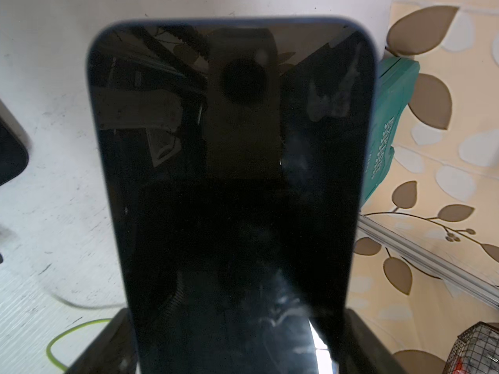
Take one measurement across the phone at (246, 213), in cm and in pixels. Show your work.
Actual size ≈ 7.2 cm
Edges: (112, 215), (356, 213)
Size in the image = √((356 − 112)² + (215 − 213)²) = 244 px
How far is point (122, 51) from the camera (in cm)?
6.3
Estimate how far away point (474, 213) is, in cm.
55.6
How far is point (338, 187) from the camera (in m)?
0.075
